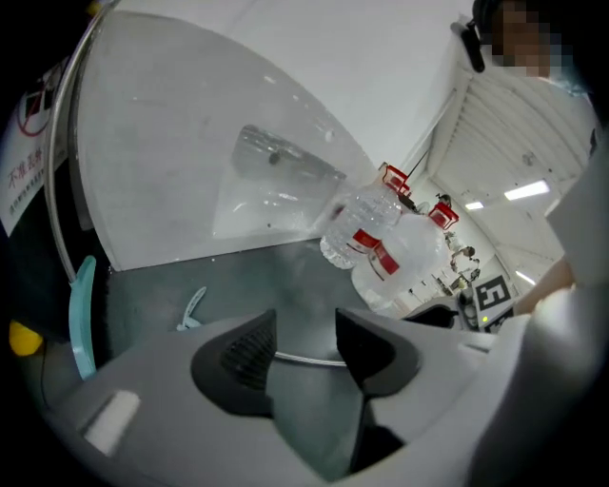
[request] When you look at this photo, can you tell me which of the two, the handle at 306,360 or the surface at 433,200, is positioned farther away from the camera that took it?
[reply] The surface at 433,200
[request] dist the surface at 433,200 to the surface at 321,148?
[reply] 245 in
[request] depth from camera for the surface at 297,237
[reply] 28 in
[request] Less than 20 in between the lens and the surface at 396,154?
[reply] No
